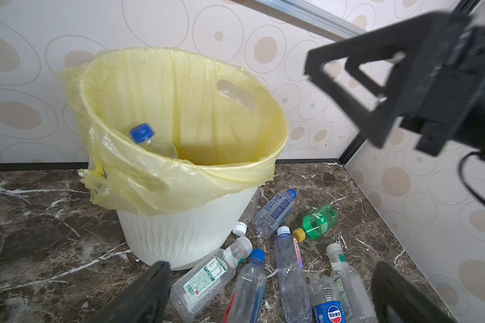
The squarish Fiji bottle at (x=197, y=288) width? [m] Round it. 0.06 m, roughly.
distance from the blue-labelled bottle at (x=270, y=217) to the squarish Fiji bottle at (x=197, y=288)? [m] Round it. My estimate is 0.20 m.
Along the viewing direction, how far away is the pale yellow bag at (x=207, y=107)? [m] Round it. The pale yellow bag at (x=207, y=107) sits about 0.43 m away.
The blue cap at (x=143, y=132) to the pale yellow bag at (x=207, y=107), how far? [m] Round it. Estimated: 0.14 m.
